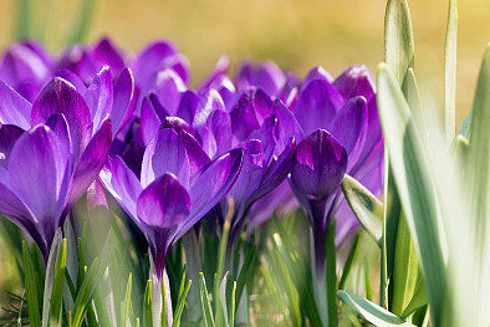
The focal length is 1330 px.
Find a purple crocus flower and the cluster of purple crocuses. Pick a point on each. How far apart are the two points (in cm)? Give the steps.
Purple crocus flower: pixel (332, 151), depth ≈ 44.4 cm
Cluster of purple crocuses: pixel (171, 143), depth ≈ 43.0 cm
Gap across the image ≈ 5.2 cm
Depth gap = 44.4 − 43.0 = 1.4 cm
Straight-line distance = √(gap across the image² + depth gap²) = √(5.2² + 1.4²) = 5.4 cm
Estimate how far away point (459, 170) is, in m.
0.420
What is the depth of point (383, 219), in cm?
45.0
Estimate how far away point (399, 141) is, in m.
0.414
